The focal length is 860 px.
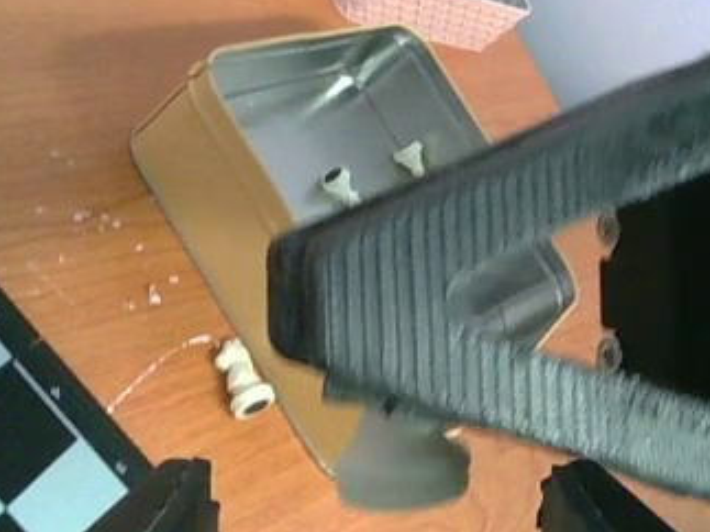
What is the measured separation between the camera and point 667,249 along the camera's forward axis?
12.2 cm

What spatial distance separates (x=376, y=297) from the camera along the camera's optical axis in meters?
0.090

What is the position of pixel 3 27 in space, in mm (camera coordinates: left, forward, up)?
(143, 344, 97)

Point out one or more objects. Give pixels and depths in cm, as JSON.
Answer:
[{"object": "open tin", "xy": [196, 190], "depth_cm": 34.8}]

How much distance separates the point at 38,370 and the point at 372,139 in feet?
0.857

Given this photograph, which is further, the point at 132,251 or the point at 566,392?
the point at 132,251

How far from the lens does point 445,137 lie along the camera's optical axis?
48.1 centimetres

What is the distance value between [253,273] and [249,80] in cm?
11.0

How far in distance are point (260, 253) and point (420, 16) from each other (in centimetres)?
28.4

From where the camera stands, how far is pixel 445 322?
0.091 m

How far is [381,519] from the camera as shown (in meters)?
0.370

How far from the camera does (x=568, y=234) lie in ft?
2.015

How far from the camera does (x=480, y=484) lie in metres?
0.426

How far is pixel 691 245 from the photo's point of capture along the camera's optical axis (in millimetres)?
122

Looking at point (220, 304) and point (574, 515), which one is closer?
point (574, 515)

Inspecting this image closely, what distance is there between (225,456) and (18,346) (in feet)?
0.302

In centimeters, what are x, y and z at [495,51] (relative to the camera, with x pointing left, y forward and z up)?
(-11.2, 67.2, 17.1)

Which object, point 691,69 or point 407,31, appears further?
point 407,31
